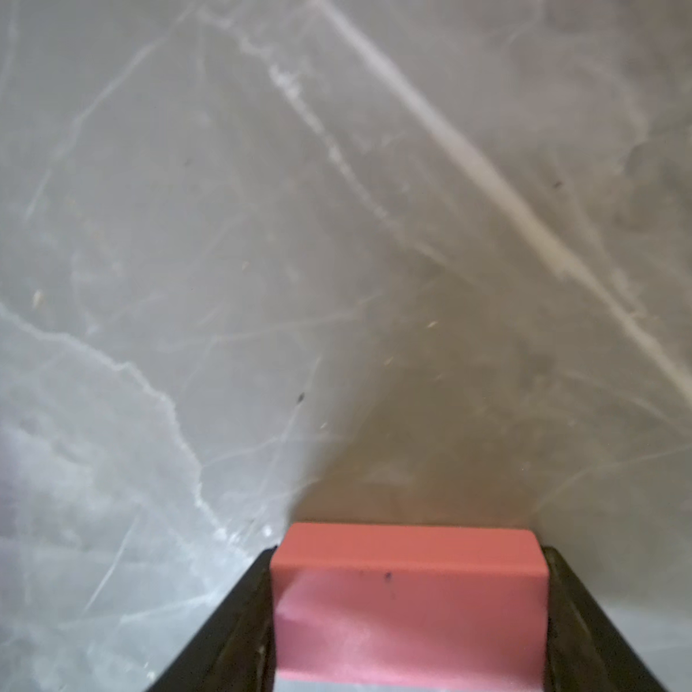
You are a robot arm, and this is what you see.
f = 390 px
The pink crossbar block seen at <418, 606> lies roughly 16 millimetres from the fingertips.
